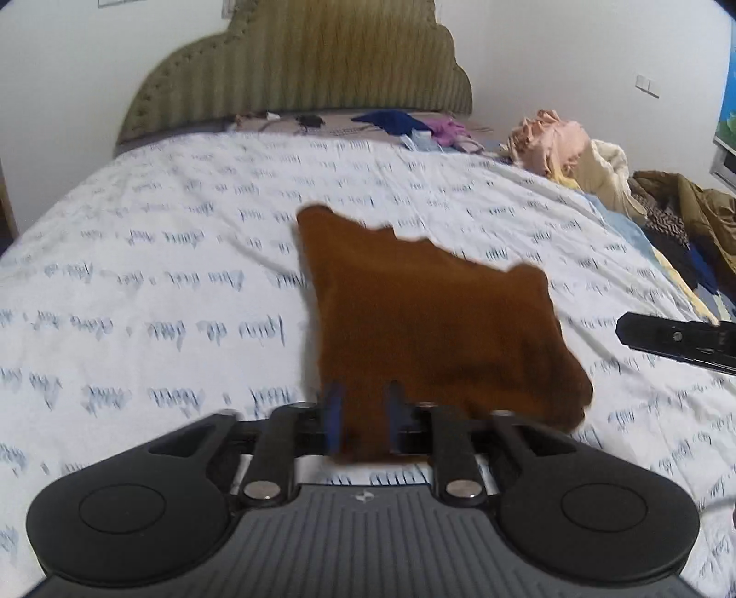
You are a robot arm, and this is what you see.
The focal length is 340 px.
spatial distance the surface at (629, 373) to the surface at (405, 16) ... 177.0 centimeters.
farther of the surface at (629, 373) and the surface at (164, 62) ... The surface at (164, 62).
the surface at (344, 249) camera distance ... 32.1 centimeters.
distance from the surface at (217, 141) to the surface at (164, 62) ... 59.1 centimeters.
